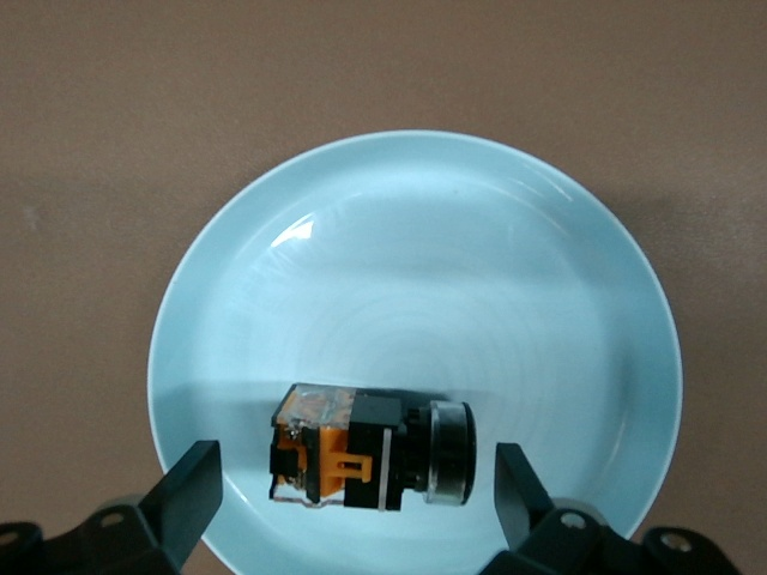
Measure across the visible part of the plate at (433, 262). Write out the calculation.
Physical span ≈ 18.1 cm
Opposite edges: (150, 352), (678, 352)
Span in the image = 678 − 150 = 528 px
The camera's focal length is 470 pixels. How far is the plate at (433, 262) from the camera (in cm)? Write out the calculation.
Distance from the camera = focal length × physical span ÷ span in the image = 470 × 18.1 ÷ 528 = 16.1 cm
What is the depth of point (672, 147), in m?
0.166
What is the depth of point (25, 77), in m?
0.168
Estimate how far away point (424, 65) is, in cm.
16.4
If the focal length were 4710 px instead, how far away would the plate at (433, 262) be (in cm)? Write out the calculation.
Distance from the camera = focal length × physical span ÷ span in the image = 4710 × 18.1 ÷ 528 = 161.5 cm
